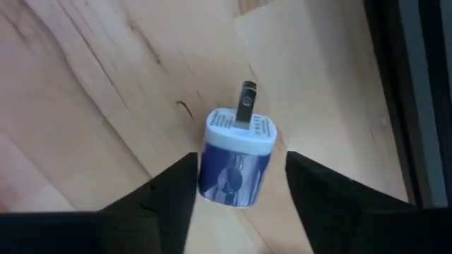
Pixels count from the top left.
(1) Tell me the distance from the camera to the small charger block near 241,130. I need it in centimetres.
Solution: 9 cm
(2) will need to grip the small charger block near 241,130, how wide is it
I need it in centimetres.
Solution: 3 cm
